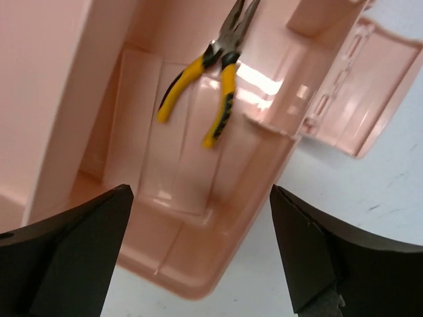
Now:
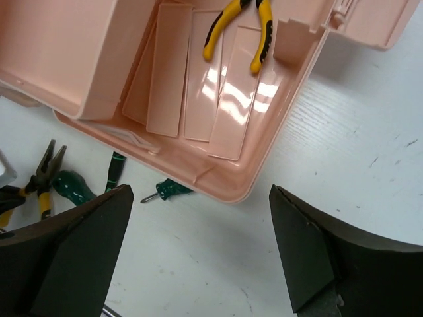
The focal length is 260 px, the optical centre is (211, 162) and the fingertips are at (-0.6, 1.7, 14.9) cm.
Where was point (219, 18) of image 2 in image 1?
[178, 80]
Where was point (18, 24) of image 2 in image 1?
out of view
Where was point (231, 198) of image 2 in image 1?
[196, 293]
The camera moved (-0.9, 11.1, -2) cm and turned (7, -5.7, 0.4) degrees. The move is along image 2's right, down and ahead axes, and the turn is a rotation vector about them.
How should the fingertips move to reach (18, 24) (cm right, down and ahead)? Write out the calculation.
In image 1: out of view, so can't triangulate
Estimated depth ≈ 23.0 cm
Right of the camera ≈ -17.4 cm
Down from the camera ≈ -12.4 cm
Offset = (right, down, depth) - fingertips = (-17.4, -12.4, 23.0) - (-0.6, 1.7, 14.9) = (-16.8, -14.1, 8.1) cm
Would closing now pinch that exact spot? no
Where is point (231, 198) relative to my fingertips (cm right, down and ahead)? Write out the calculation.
In image 1: (196, 293)
Lens distortion: small
Corrected for the turn = (196, 293) rotated by (-7, 5.7, -0.4) degrees = (223, 336)
Disparity in y = 336 - 198 = 138 px
Pixels from centre = 336 - 162 = 174 px
Depth = (focal length * move down - pixels from centre * move ahead) / disparity = (260 * 11.1 - 174 * (-2)) / 138 = (2886 - (-348)) / 138 = 3234 / 138 = 23.4 cm
Right of the camera = (x - centre x) * depth / focal length = (231 - 211) * 23.4 / 260 = 1.8 cm
Down from the camera = (y - centre y) * depth / focal length = (198 - 162) * 23.4 / 260 = 3.2 cm
Offset = (right, down, depth) - fingertips = (1.8, 3.2, 23.4) - (-0.6, 1.7, 14.9) = (2.4, 1.5, 8.5) cm
Would closing now pinch that exact spot? no
